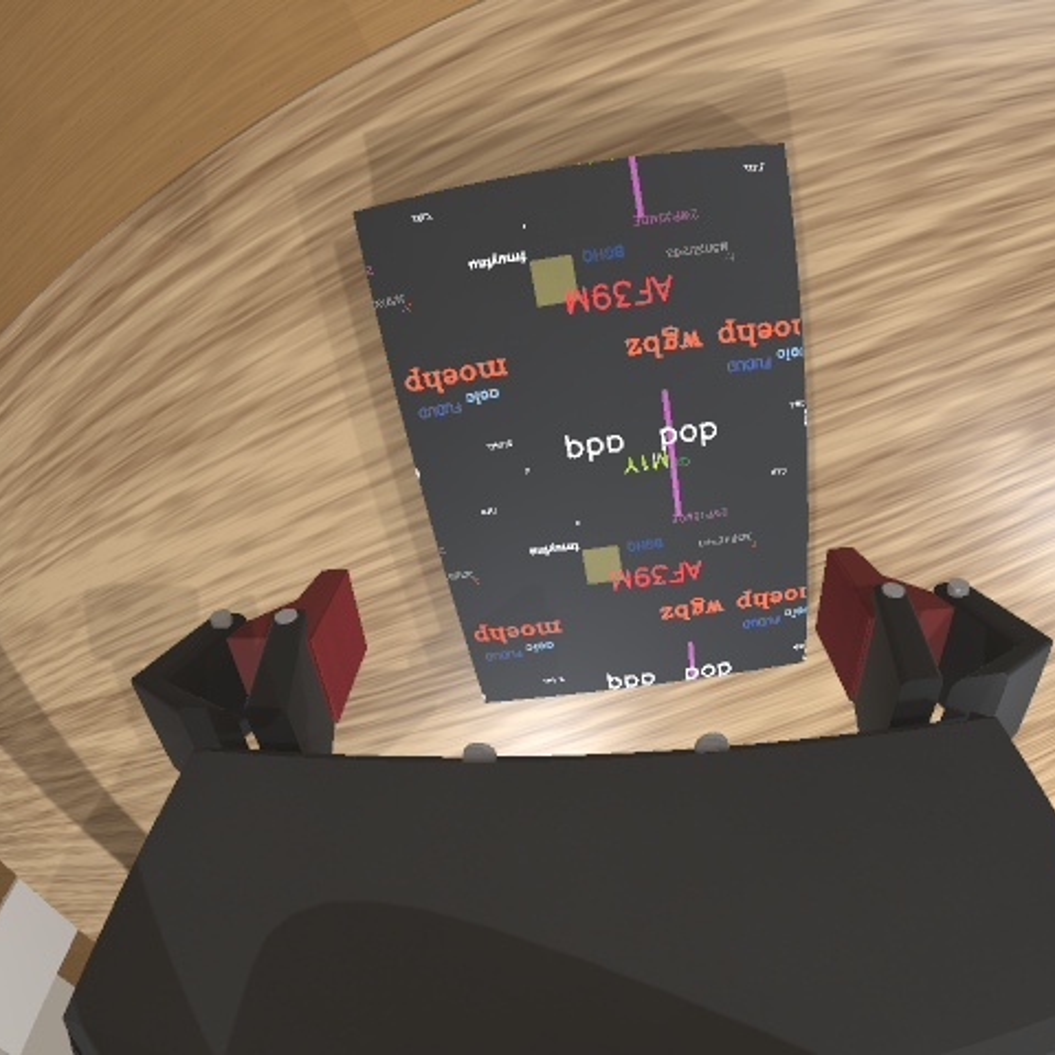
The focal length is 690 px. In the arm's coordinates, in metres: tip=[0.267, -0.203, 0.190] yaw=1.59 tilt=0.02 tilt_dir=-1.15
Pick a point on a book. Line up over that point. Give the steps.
Book: pixel (607, 414)
Where the gripper would land: (587, 440)
Error right in the picture ≈ 0.007 m
Error up in the picture ≈ 0.009 m
Picture right, in the arm's axes = (cos(yaw), sin(yaw)) = (cos(1.59), sin(1.59)) = (-0.019, 1.000)
Picture up, in the arm's axes = (-sin(yaw), cos(yaw)) = (-1.000, -0.019)
Move = error right × picture right + error up × picture up = 0.007 × (-0.019, 1.000) + 0.009 × (-1.000, -0.019) = (-0.009, 0.007) m
Goal = tip + move = (0.267, -0.203) + (-0.009, 0.007) = (0.258, -0.196) m
Length of the move = √((-0.009)² + 0.007²) = 0.011 m
Lined up to begin with (within 0.02 m)? 0.011 < 0.02, so yes
